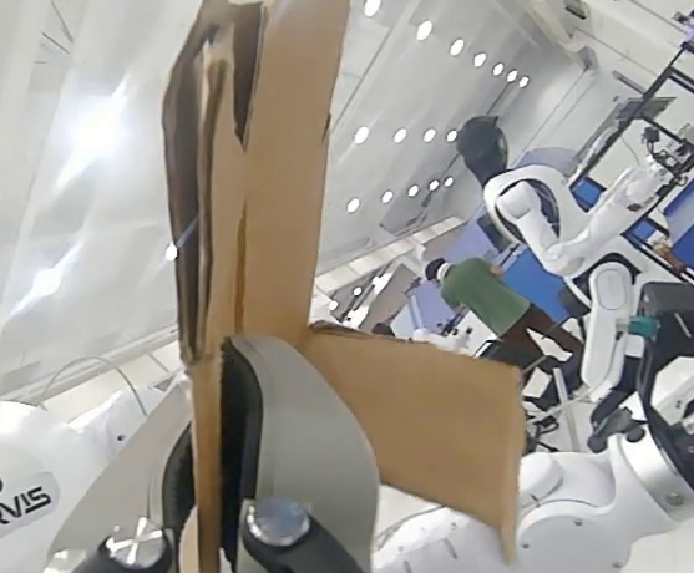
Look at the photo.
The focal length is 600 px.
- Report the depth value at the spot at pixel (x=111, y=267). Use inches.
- 235.4 inches
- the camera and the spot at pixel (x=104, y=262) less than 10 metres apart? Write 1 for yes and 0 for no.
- 1
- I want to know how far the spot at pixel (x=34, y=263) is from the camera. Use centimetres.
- 515.6 centimetres
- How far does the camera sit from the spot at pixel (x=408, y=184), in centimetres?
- 831.2 centimetres
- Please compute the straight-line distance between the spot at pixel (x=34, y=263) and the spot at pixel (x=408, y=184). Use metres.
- 4.873 metres
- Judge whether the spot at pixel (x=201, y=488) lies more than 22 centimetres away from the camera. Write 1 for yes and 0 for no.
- 0
